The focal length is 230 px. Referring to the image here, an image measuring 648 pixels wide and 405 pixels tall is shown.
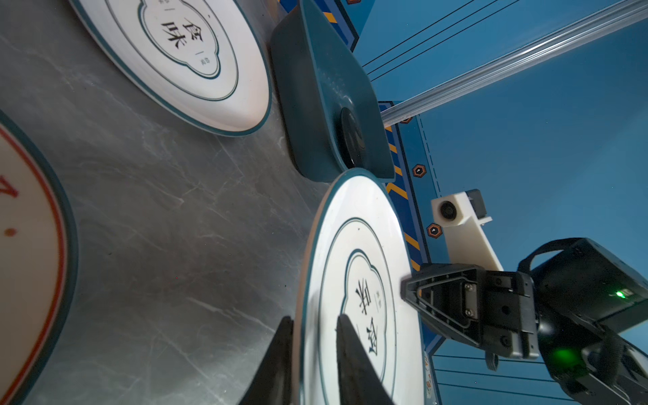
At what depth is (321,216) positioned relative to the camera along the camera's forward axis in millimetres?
92

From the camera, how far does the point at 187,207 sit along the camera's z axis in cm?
17.7

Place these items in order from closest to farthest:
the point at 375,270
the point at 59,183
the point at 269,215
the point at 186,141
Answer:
the point at 59,183, the point at 375,270, the point at 186,141, the point at 269,215

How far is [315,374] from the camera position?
0.082 metres

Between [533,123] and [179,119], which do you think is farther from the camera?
[533,123]

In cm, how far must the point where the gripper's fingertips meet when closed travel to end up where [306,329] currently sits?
2.3

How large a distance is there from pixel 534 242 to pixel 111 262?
872mm

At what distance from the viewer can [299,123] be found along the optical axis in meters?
0.294

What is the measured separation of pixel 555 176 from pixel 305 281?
0.846 metres

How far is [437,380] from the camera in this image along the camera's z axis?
691 mm

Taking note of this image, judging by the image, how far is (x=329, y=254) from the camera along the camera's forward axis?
0.112m

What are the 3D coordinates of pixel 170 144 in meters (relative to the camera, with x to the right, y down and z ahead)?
(-0.114, -0.040, 0.178)

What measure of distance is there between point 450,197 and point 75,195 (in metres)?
0.306

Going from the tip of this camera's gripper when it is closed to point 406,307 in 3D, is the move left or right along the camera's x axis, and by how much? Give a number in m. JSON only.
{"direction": "right", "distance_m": 0.082}

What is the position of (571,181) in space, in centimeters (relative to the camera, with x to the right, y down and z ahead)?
(67.1, -4.1, 59.4)

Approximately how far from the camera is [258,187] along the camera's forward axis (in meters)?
0.249

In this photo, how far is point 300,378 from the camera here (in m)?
0.064

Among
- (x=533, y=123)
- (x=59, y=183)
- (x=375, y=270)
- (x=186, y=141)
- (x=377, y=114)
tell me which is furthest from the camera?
(x=533, y=123)

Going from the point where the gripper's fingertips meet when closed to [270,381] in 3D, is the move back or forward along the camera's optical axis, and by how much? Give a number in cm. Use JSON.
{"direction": "back", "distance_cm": 3.5}

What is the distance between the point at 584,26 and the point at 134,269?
3.339 ft

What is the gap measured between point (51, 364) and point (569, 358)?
40.2 cm

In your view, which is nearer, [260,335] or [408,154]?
[260,335]

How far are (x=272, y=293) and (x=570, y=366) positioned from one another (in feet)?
0.995

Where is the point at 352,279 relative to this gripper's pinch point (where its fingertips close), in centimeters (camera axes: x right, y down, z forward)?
(2.3, -0.5, 4.4)

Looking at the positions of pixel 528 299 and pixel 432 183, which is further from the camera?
pixel 432 183

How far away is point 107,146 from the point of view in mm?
143

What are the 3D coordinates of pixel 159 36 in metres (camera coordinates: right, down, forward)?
(-0.129, -0.125, 0.187)
